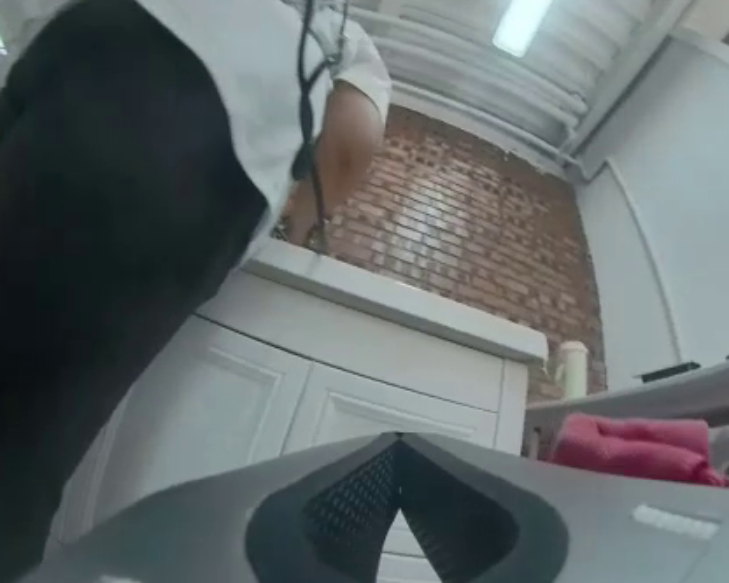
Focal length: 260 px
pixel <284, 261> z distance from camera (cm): 38.6
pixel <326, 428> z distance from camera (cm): 32.6
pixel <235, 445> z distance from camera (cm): 30.2
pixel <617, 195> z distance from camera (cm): 112.9
